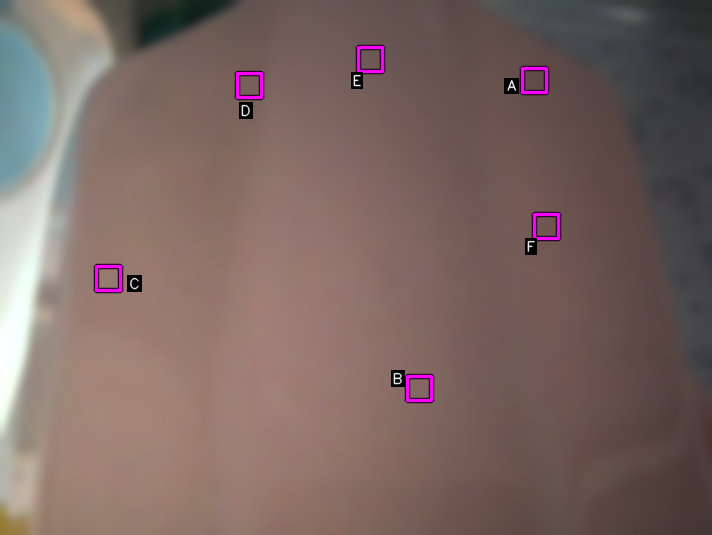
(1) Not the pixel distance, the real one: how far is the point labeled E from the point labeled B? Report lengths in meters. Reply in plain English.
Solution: The 3D distance between the point labeled E and the point labeled B comes to 0.03 m.
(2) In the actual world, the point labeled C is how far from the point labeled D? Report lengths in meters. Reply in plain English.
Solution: The vector from the point labeled C to the point labeled D has a length of 0.02 m.
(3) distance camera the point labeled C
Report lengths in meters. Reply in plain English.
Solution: The picture puts the point labeled C at a depth of 0.06 m.
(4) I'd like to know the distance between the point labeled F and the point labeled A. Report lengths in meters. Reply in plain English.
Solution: Going straight from the point labeled F to the point labeled A covers 0.02 m.
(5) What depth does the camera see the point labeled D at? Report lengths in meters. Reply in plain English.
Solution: The camera sees the point labeled D at a depth of 0.07 m.
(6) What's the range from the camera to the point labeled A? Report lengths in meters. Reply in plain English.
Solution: The point labeled A appears at a camera distance of 0.07 m.
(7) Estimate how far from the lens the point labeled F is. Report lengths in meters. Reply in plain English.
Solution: The picture puts the point labeled F at a depth of 0.06 m.
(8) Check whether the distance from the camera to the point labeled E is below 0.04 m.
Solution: no
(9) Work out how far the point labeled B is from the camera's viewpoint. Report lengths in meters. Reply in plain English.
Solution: In camera coordinates, the point labeled B has a depth of 0.05 m.
